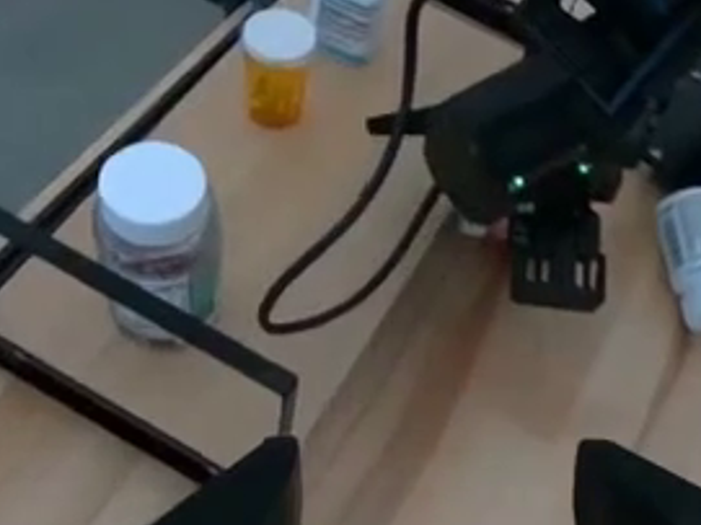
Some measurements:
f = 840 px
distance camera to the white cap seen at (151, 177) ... 39.5 cm.
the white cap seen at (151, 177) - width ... 4.9 cm.
